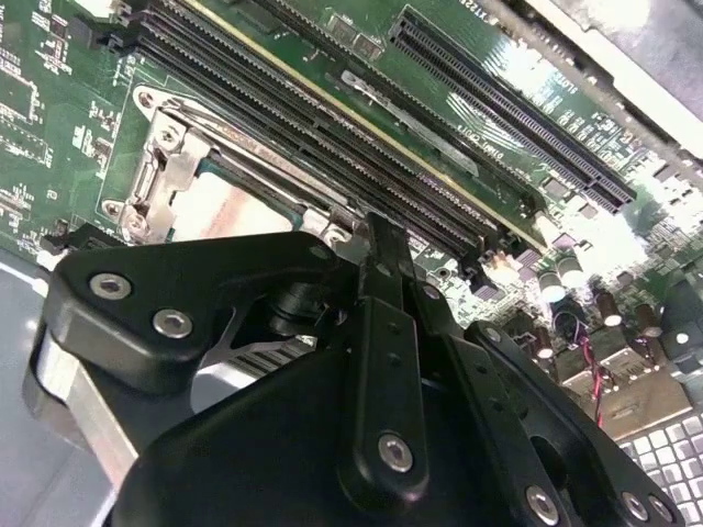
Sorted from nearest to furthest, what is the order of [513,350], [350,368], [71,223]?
[350,368], [513,350], [71,223]

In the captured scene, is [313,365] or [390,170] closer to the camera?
[313,365]

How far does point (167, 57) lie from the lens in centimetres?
13.8

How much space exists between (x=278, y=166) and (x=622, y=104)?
0.115 meters

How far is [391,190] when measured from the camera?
0.516 feet

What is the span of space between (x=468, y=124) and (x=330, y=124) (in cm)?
4.5

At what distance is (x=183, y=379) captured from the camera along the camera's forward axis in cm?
7.3

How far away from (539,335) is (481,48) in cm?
11.6

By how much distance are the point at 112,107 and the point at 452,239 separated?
133 millimetres

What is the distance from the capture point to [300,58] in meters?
0.113

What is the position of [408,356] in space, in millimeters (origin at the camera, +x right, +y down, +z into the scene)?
(12, 19, 88)

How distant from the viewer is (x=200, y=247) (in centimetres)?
9.6

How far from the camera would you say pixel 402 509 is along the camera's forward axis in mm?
61

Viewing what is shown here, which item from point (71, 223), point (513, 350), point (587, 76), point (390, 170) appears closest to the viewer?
point (587, 76)

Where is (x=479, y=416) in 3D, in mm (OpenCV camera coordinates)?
(24, 29, 80)

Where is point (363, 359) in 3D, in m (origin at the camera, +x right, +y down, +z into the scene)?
(0.002, 0.019, 0.082)

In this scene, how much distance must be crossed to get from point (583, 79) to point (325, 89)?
6.5 cm

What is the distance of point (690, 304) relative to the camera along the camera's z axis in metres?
0.158

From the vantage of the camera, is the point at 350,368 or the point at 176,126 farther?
the point at 176,126

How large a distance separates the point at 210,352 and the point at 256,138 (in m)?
0.084

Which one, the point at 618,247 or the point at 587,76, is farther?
the point at 618,247

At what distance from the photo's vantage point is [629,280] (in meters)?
0.165

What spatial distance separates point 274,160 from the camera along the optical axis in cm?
15.6
